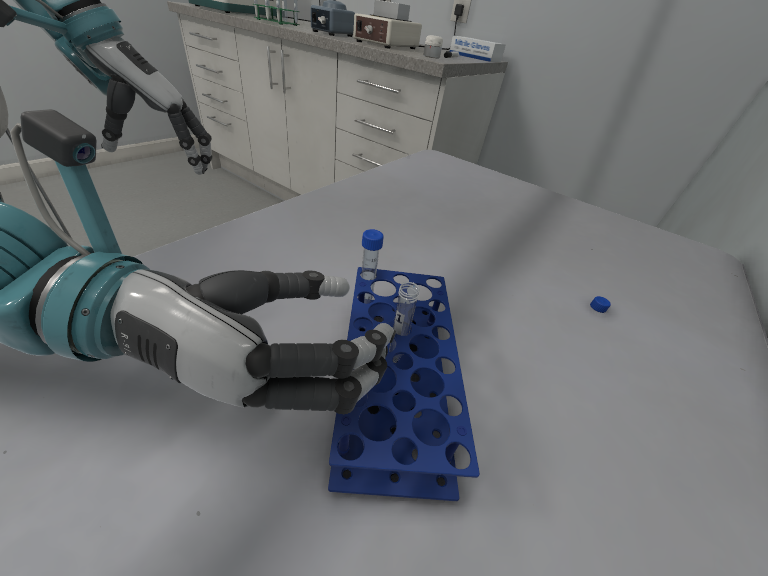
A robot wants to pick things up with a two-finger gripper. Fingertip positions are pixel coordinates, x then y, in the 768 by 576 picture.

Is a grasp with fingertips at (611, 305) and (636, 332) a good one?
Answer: No

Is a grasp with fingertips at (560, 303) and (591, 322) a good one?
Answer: No

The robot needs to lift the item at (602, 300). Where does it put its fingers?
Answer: [[583, 298], [614, 315]]

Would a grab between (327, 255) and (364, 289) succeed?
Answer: No

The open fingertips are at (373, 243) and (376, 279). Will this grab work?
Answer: Yes

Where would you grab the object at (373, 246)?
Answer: [[350, 257], [390, 262]]

